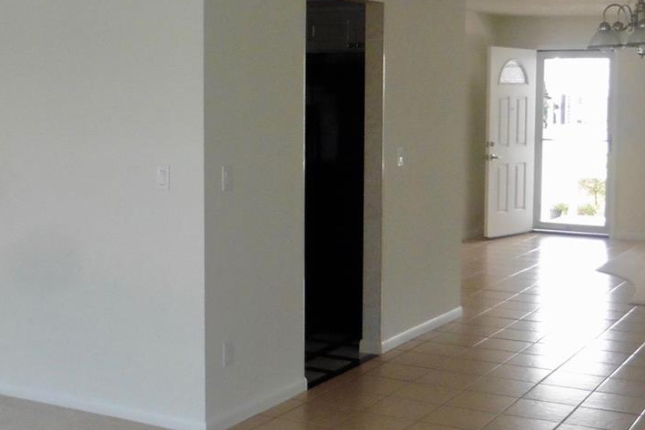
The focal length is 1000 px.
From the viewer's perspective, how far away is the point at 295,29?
4.74m

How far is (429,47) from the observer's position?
6.04m

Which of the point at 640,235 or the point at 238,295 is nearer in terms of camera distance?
the point at 238,295

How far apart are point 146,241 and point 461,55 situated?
287 cm

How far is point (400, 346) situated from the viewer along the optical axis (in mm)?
5894

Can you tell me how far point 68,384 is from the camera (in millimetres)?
4707

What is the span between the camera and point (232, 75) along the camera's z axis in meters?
4.35

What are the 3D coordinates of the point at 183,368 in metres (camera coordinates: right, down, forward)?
(-0.60, 0.66, 4.38)

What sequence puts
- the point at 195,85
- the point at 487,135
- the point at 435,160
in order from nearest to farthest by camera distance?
the point at 195,85, the point at 435,160, the point at 487,135

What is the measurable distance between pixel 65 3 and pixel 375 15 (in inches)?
69.4

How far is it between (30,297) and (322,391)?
1.49m

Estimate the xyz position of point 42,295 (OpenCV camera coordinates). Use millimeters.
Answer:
(-1321, 379, 4753)

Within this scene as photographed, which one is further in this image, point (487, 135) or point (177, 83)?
point (487, 135)

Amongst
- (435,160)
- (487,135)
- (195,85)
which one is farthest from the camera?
(487,135)

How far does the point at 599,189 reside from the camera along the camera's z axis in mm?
10955

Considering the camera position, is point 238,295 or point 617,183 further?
point 617,183

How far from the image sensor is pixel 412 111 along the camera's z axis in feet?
19.4

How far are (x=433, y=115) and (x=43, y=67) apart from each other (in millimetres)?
2511

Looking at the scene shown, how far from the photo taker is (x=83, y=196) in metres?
4.57

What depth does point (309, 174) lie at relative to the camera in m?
6.07

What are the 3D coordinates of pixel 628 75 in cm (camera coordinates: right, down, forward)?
(321, -146, 1038)

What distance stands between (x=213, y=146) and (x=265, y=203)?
48 centimetres

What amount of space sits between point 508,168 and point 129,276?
6818 millimetres
